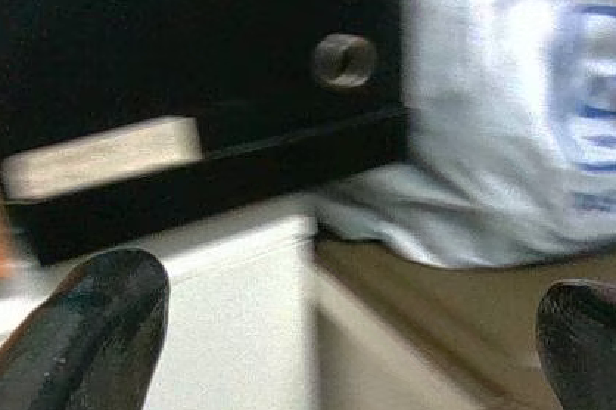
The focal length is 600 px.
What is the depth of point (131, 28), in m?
0.231
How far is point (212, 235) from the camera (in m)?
0.310
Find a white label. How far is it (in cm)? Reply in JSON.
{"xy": [130, 151], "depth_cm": 25.1}
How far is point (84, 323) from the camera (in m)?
0.070
